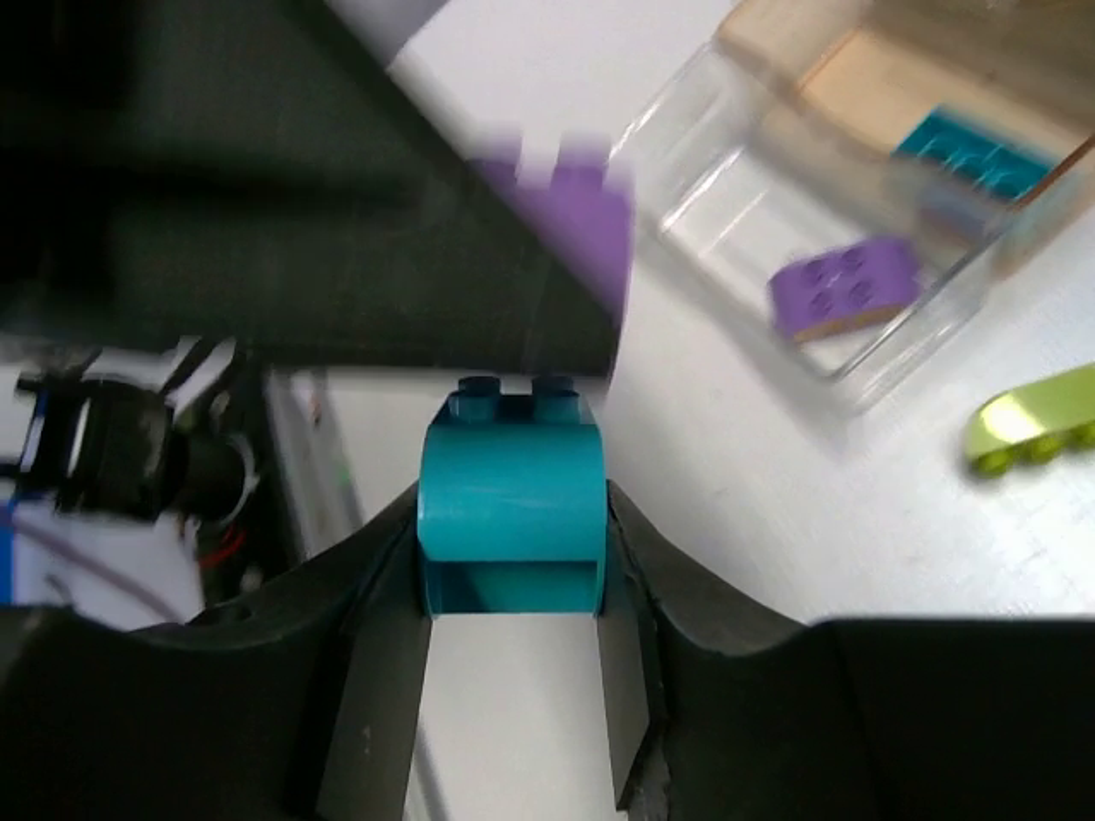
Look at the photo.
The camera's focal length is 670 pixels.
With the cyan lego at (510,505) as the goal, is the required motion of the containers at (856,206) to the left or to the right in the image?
Left.

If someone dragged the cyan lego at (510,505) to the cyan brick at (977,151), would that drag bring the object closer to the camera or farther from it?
Farther.

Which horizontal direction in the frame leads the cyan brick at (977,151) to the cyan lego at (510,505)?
Left.

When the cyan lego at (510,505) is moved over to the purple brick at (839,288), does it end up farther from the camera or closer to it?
Farther.

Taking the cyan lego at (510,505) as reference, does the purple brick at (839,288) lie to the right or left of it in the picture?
Right.

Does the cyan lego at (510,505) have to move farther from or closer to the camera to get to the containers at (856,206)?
Farther.

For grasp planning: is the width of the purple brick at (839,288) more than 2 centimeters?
Yes.

